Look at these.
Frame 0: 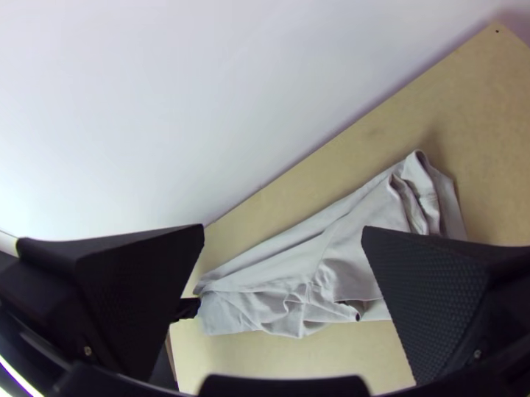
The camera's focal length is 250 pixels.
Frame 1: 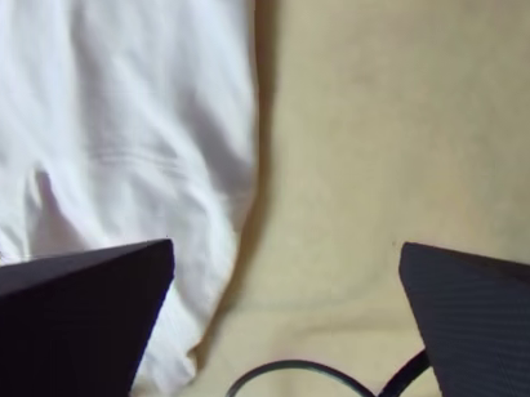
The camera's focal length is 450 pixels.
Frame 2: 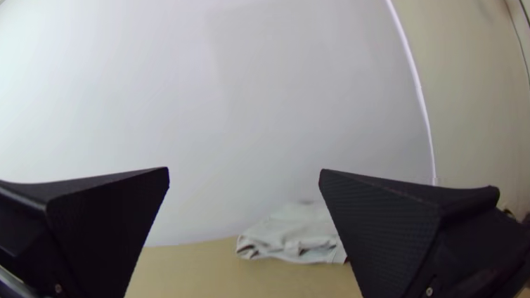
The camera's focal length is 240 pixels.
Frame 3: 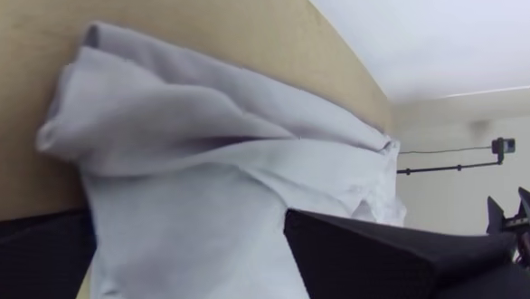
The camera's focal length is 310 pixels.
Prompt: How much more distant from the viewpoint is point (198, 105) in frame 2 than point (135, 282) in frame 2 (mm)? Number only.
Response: 194

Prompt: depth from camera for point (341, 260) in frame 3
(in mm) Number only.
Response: 78

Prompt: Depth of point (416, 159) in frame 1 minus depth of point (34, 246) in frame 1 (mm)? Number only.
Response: -107

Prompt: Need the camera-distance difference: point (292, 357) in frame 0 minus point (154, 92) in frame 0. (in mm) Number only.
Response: 63

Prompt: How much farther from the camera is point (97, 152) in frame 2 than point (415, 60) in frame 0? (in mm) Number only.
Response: 237

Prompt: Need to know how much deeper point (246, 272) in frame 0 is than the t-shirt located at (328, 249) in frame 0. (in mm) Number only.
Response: 161

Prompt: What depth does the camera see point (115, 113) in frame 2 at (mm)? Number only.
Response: 564

